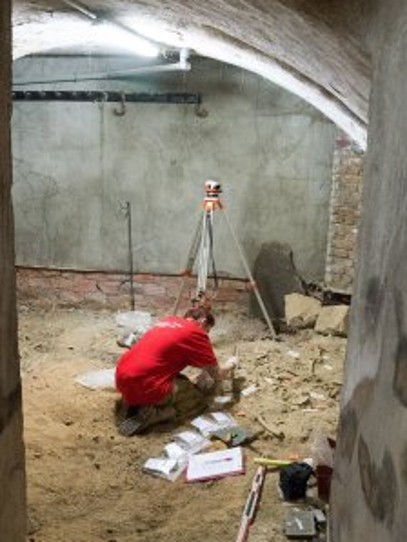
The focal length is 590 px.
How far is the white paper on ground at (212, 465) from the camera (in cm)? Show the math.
Edges: (185, 471), (245, 458)
Physical span ≈ 40.6 cm
Span in the image = √((245 - 185)² + (471 - 458)²) = 61 px
Distance = focal length × physical span / span in the image = 590 × 40.6 / 61 = 392.7 cm
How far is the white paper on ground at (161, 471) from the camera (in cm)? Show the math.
Edges: (144, 462), (183, 473)
Physical span ≈ 26.9 cm
Span in the image = √((183 - 144)² + (473 - 462)²) = 41 px
Distance = focal length × physical span / span in the image = 590 × 26.9 / 41 = 387.1 cm
